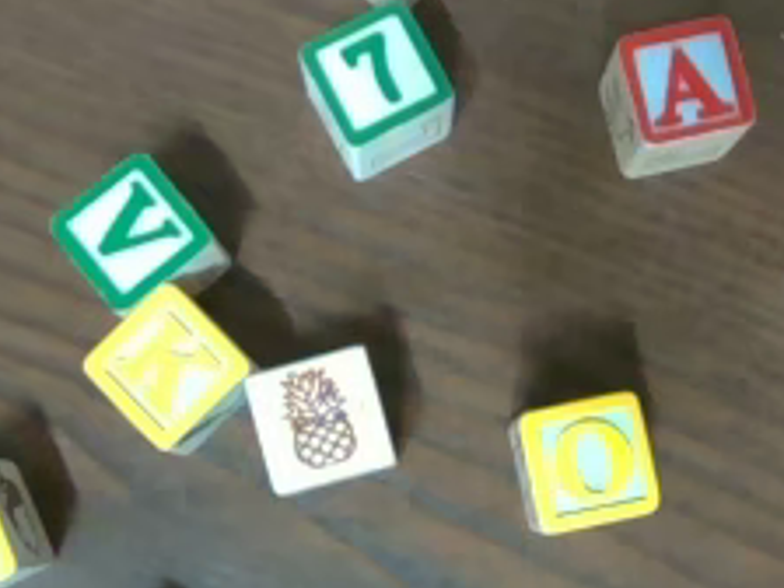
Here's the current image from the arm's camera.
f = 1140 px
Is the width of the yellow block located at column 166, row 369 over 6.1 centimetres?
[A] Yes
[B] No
B
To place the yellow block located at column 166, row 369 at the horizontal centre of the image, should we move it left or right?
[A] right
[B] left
A
